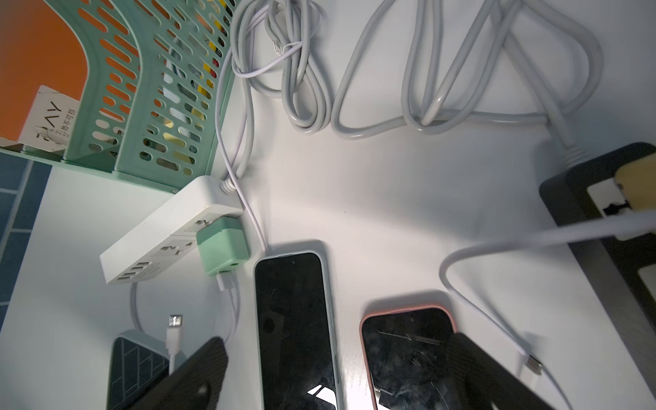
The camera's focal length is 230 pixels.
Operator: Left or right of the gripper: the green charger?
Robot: Left.
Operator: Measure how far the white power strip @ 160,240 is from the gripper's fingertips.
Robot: 21.0 cm.
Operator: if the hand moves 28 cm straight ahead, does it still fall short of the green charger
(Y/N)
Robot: N.
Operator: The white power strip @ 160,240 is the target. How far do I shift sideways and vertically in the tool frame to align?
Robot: 16.6 cm left, 3.6 cm down.
